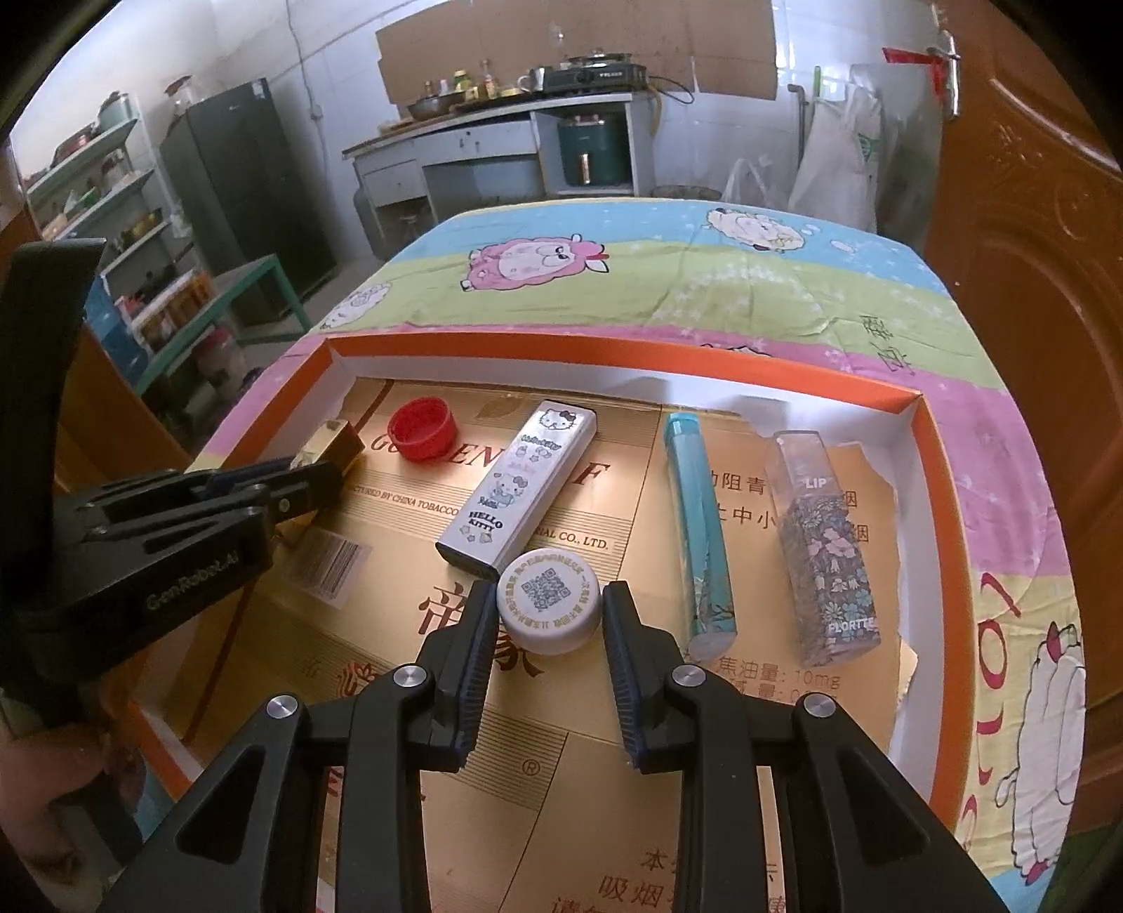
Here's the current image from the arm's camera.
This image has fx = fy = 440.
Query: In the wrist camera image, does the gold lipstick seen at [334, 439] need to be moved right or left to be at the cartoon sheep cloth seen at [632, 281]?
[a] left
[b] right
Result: [b]
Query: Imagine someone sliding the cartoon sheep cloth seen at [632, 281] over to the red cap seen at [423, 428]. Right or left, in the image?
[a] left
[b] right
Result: [a]
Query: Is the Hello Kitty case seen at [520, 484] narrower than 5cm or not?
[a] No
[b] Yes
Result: [b]
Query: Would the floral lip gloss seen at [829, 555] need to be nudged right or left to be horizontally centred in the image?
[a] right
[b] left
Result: [b]
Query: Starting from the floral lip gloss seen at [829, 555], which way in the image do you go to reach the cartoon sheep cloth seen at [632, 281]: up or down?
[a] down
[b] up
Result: [b]
